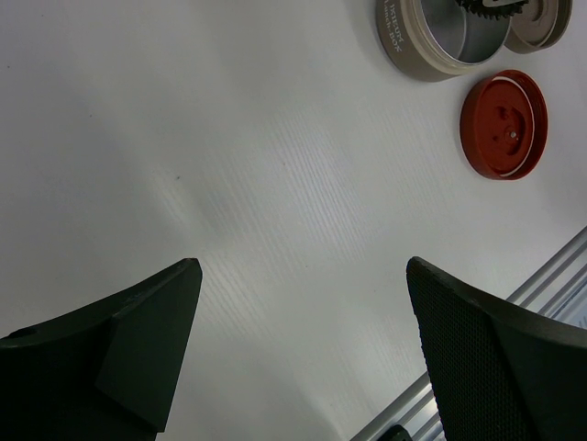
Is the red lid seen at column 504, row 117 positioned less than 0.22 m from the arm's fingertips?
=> no
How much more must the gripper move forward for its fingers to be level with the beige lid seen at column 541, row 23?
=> about 13.8 in
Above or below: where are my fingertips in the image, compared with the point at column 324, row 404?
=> above
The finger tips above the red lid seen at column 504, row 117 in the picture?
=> no
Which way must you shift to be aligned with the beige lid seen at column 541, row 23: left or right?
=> right
